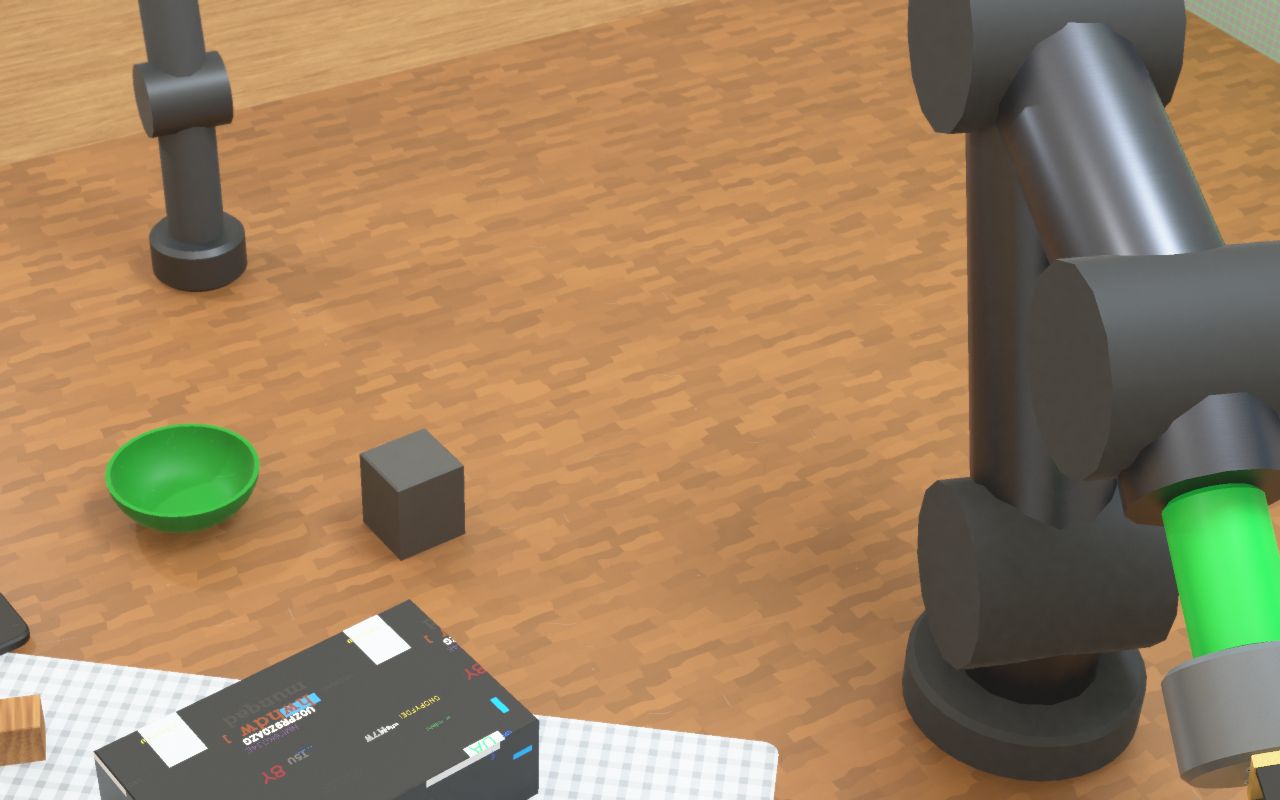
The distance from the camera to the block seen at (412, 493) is 1.34 m.
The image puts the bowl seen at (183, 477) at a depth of 1.42 m.
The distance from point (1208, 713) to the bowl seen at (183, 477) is 0.72 m.
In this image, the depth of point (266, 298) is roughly 1.60 m.
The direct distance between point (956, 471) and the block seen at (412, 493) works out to 0.37 m.
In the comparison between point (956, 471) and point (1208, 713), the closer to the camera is point (1208, 713).
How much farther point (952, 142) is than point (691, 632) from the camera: 0.50 m.
